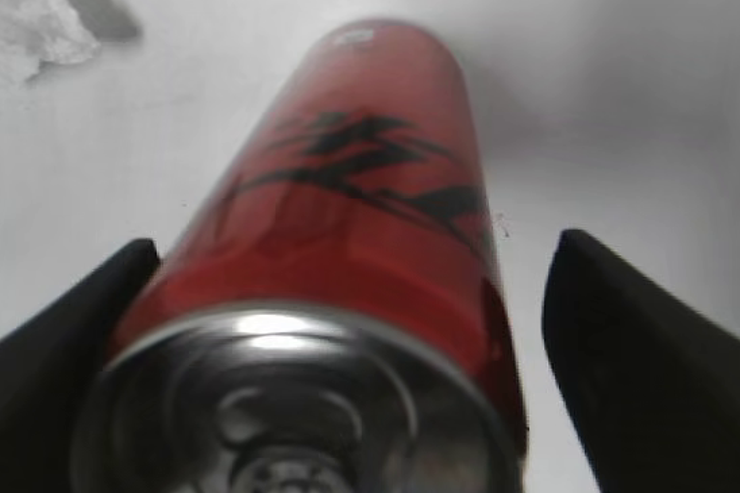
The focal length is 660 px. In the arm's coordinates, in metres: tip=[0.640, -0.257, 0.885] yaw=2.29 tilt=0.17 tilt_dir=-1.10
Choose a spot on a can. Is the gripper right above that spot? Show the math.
Can: pixel (315, 349)
Spot straight below the gripper: (358, 291)
Error right in the picture ≈ 0.000 m
Error up in the picture ≈ 0.018 m, ignoring height (the point only appears below the landing spot because of the viewpoint)
Picture right, in the arm's axes = (cos(yaw), sin(yaw)) = (cos(2.29), sin(2.29)) = (-0.659, 0.752)
Picture up, in the arm's axes = (-sin(yaw), cos(yaw)) = (-0.752, -0.659)
Move = error right * picture right + error up * picture up = 0.000 * (-0.659, 0.752) + 0.018 * (-0.752, -0.659) = (-0.014, -0.012) m
New position = tip + move = (0.640, -0.257) + (-0.014, -0.012) = (0.626, -0.269) m
Length of the move = sqrt((-0.014)^2 + (-0.012)^2) = 0.018 m
Lined up (within 0.02 m)? 0.018 < 0.02, so yes
